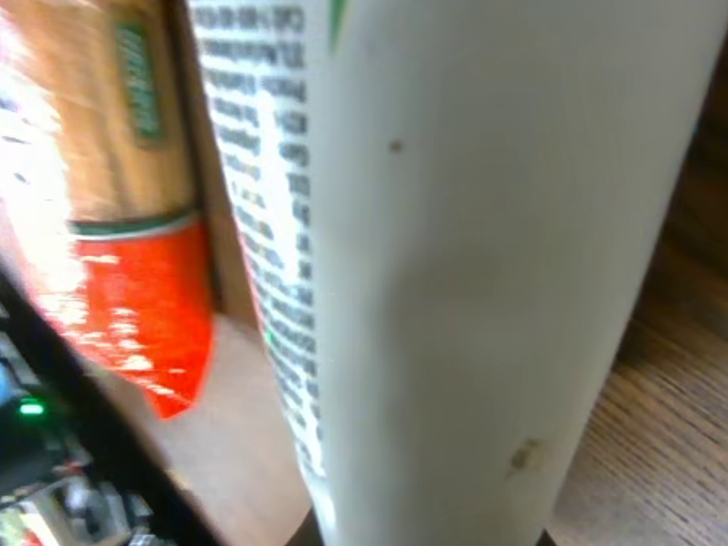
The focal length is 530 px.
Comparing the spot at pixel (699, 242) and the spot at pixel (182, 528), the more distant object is the spot at pixel (182, 528).
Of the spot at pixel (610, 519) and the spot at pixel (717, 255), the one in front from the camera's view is the spot at pixel (717, 255).
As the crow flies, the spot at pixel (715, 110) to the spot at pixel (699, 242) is two centimetres.
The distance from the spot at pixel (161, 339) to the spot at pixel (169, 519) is twenty-three centimetres.
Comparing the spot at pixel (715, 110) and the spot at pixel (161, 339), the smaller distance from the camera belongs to the spot at pixel (715, 110).
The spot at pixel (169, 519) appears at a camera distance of thirty-five centimetres.
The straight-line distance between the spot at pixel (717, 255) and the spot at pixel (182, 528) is thirty-six centimetres.
